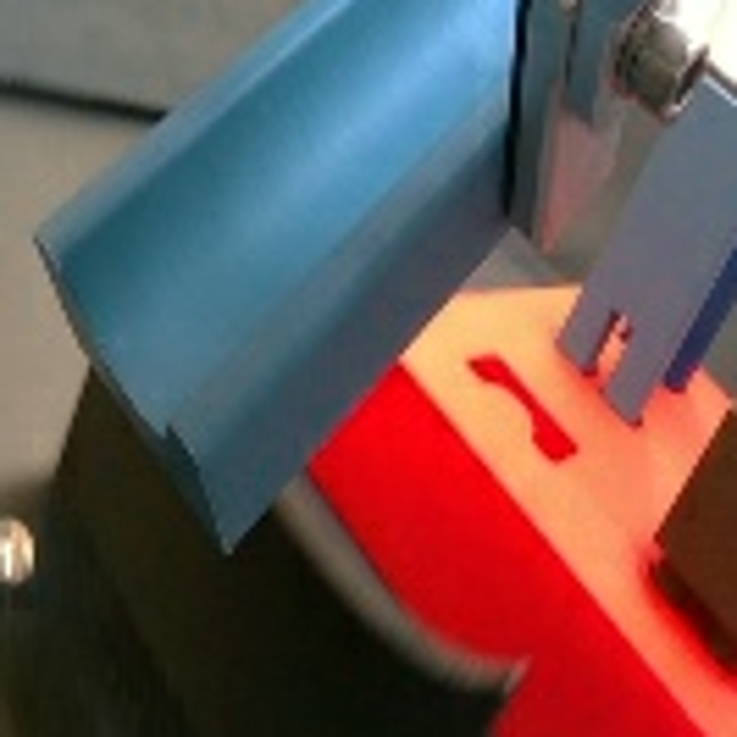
how far away is point x=612, y=645 from point x=651, y=534
(Unit: centimetres)
Answer:
About 5.6 centimetres.
Say which is nearer to the lens: point x=612, y=645 or point x=651, y=534.
Answer:
Point x=612, y=645.
From the camera, how far is point x=684, y=351, in centimetres?
Answer:
About 39.1 centimetres.
What's the camera's distance to point x=529, y=429, in centimetres?
Answer:
About 29.1 centimetres.
What depth would a depth sensor at the camera report for point x=74, y=623, in centimetres?
Answer:
About 20.9 centimetres.
Camera-wise, point x=302, y=146 or point x=69, y=407, which is closer?
Answer:
Point x=302, y=146.
Point x=684, y=351 and point x=74, y=623: distance, in centimetres?
Answer:
About 28.4 centimetres.
Calculate the distance from point x=69, y=407 to point x=529, y=429. (Unit: centimetres)
Answer:
About 14.5 centimetres.
